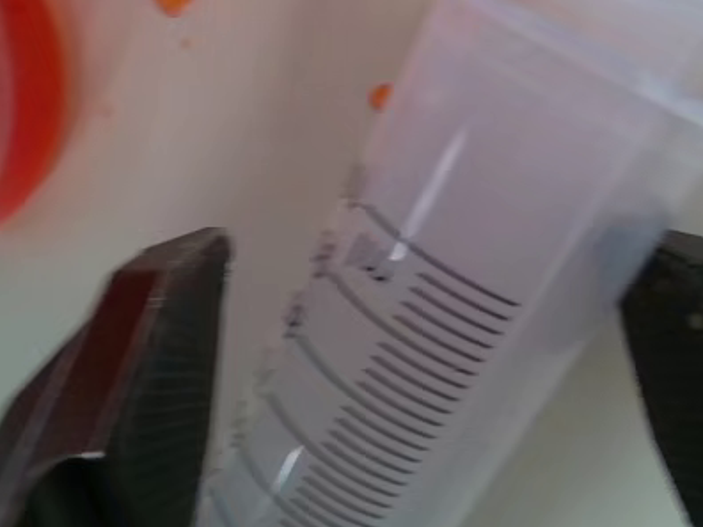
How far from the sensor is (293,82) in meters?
0.12

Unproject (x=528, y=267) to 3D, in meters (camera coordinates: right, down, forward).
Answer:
(0.020, 0.000, 0.081)

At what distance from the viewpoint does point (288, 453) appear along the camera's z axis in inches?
3.79

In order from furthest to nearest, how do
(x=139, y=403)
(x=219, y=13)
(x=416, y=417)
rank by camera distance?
(x=219, y=13)
(x=416, y=417)
(x=139, y=403)

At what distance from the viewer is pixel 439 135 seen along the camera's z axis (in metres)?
0.08

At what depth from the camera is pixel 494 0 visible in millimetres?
75

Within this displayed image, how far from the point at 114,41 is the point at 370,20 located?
2.16 inches

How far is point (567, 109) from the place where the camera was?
0.245 feet

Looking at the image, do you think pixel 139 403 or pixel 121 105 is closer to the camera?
pixel 139 403

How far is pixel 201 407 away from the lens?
0.09 metres

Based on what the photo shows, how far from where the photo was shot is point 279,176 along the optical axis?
4.87 inches

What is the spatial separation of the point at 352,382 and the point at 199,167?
0.196 feet

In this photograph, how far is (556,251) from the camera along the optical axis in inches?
3.17

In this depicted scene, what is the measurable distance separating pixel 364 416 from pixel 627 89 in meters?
0.05

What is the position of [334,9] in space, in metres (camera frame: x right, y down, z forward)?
(-0.003, -0.041, 0.111)

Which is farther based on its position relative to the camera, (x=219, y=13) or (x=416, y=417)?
(x=219, y=13)

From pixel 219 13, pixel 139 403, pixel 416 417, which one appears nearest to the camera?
pixel 139 403

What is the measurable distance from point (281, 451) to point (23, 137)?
79 millimetres

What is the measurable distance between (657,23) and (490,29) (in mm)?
23

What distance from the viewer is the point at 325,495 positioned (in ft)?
0.31

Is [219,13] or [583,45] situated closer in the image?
[583,45]

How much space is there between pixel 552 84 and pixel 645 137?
0.48 inches

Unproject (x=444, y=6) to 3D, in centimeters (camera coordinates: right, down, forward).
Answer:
(1.1, -3.0, 7.9)
